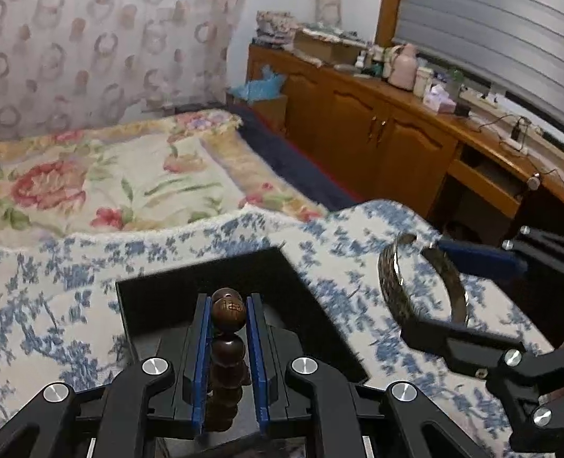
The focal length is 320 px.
> For point (240, 74) and point (271, 355), which is farther from the camera?
1. point (240, 74)
2. point (271, 355)
1
> how far away is point (2, 252) from the camera in this shot
1. 18.9 inches
2. 10.3 inches
3. 5.6 inches
1
> how far away is point (271, 355) from point (45, 171)
1. 10.9 inches
2. 42.6 inches
3. 21.6 inches
4. 5.5 inches
2
> How far does the camera sit from point (200, 287)?
1. 3.5 inches
2. 2.1 inches
3. 9.2 inches
4. 5.7 inches
3
